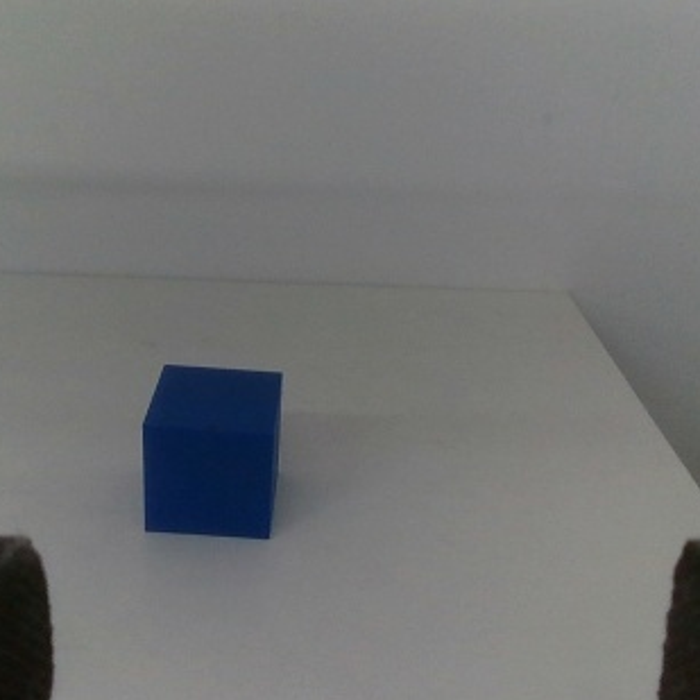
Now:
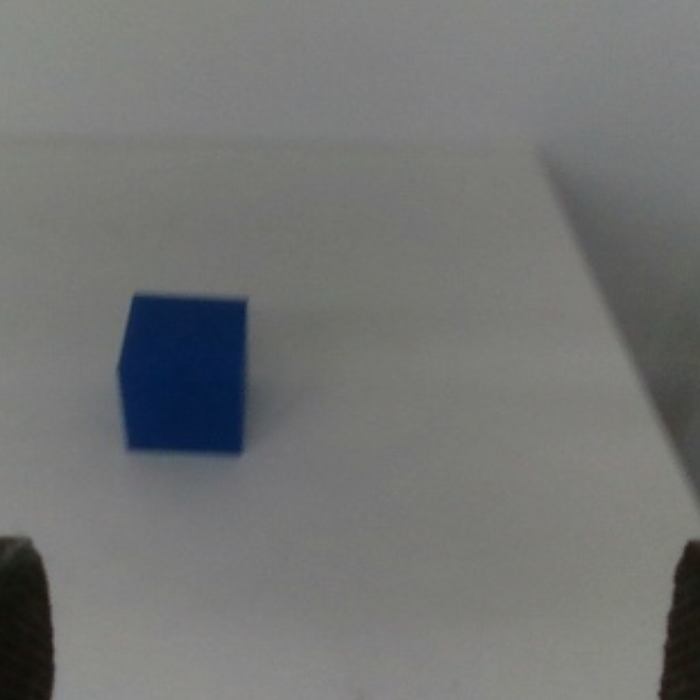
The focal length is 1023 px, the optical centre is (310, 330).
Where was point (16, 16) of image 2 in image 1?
[58, 161]
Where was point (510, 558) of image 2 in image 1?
[574, 649]
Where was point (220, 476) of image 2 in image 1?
[245, 559]
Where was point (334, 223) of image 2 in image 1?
[365, 346]
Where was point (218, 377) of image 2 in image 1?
[248, 441]
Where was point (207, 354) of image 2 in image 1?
[238, 415]
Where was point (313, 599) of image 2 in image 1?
[351, 681]
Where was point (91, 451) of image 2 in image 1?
[105, 531]
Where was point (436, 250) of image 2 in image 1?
[470, 372]
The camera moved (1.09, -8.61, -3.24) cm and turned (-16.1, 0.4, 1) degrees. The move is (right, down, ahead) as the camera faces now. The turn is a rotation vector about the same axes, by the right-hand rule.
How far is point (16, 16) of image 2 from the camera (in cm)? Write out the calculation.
Match in image 1: (58, 161)
Lens distortion: small
With the camera's turn undone = (58, 161) rotated by (16.1, -0.4, -1) degrees = (21, -153)
Parallax in y = -153 - 16 = -169 px
Pixels from centre = -153 - 330 = -483 px
Depth = (focal length × move down - pixels from centre × move ahead) / parallax = (1023 × (-8.61) - (-483) × (-3.24)) / (-169) = (-8808.03 - 1564.92) / (-169) = -10372.95 / (-169) = 61.4 cm
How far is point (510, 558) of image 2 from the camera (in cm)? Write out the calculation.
Match in image 1: (574, 649)
Lens distortion: small
With the camera's turn undone = (574, 649) rotated by (16.1, -0.4, -1) degrees = (558, 347)
Parallax in y = 347 - 558 = -211 px
Pixels from centre = 347 - 330 = 17 px
Depth = (focal length × move down - pixels from centre × move ahead) / parallax = (1023 × (-8.61) - 17 × (-3.24)) / (-211) = (-8808.03 - (-55.08)) / (-211) = -8752.95 / (-211) = 41.5 cm
